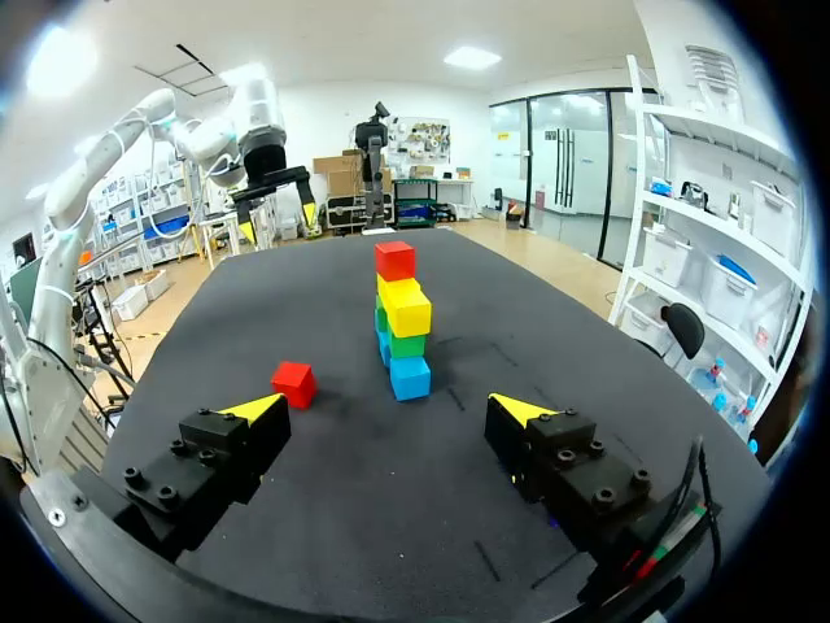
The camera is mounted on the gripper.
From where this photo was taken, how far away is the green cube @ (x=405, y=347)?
Approximately 244 millimeters.
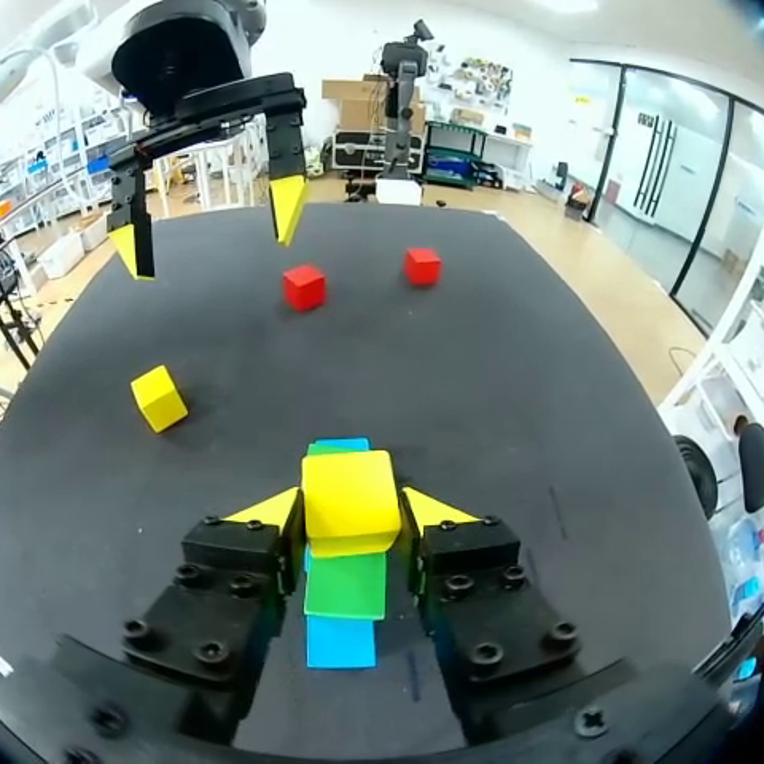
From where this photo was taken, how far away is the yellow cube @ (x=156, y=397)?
Approximately 200 millimeters.
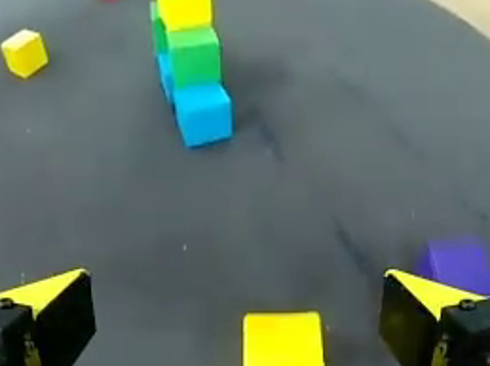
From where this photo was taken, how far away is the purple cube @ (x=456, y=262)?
Approximately 157 millimeters.
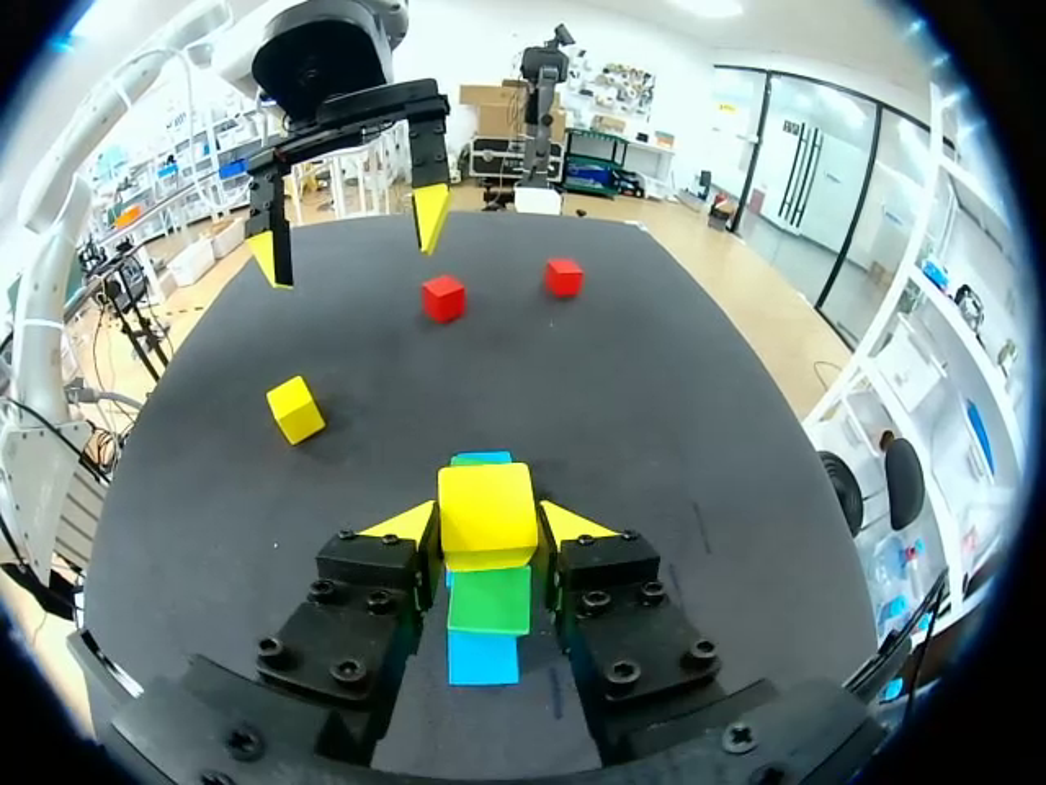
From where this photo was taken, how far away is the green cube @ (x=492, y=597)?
Approximately 111 millimeters.
